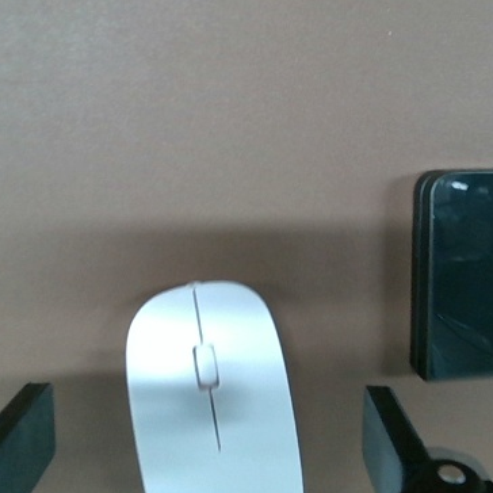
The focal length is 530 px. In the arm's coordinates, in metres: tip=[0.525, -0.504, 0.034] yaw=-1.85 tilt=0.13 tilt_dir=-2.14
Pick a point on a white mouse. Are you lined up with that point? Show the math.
White mouse: at (213, 404)
Where the gripper would land: (205, 366)
Error right in the image ≈ 0.002 m
Error up in the image ≈ -0.014 m
Image right, in the arm's axes = (cos(yaw), sin(yaw)) = (cos(-1.85), sin(-1.85)) = (-0.276, -0.961)
Image up, in the arm's axes = (-sin(yaw), cos(yaw)) = (0.961, -0.276)
Move = error right × image right + error up × image up = 0.002 × (-0.276, -0.961) + (-0.014) × (0.961, -0.276) = (-0.014, 0.002) m
Goal = tip + move = (0.525, -0.504) + (-0.014, 0.002) = (0.511, -0.502) m
Distance to move = √((-0.014)² + 0.002²) = 0.014 m
Lined up (within 0.02 m)? 0.014 < 0.02, so yes
